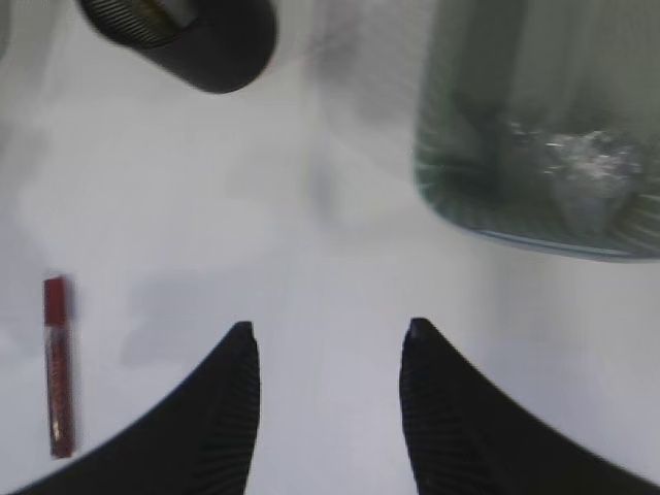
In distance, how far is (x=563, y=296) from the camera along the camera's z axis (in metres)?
0.32

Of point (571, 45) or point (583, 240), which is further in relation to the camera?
point (571, 45)

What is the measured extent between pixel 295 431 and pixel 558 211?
0.22m

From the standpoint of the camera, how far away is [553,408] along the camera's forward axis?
12.58 inches

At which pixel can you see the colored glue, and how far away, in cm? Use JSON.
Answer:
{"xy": [58, 365], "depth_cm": 37.0}

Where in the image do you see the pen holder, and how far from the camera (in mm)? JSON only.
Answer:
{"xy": [207, 35], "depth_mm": 269}

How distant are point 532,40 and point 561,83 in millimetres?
32

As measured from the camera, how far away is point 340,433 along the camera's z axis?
34.4 centimetres

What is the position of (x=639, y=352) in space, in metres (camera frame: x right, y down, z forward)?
(0.187, 0.075, 0.310)

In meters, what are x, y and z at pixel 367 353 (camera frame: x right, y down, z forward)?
(0.024, 0.084, 0.339)

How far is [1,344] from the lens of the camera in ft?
1.27

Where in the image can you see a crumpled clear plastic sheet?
(578,166)

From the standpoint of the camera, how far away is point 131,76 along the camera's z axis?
36.2 cm

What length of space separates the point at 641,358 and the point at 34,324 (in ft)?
1.36

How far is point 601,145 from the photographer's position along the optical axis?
263 millimetres

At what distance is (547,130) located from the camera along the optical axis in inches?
12.35

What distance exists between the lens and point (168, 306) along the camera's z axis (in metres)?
0.36

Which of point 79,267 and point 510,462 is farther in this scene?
point 79,267

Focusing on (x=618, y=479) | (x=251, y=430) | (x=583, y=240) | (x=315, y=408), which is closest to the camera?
(x=618, y=479)

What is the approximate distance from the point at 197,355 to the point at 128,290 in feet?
0.23
